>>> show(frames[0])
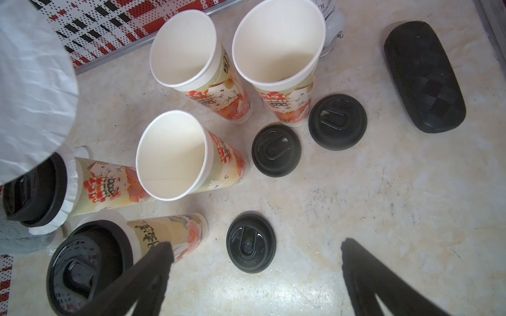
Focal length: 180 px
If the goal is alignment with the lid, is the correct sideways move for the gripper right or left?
right
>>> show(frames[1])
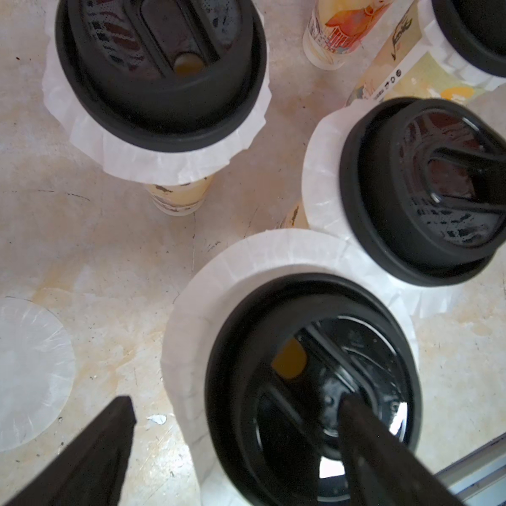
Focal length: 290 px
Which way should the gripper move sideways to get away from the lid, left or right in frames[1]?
right
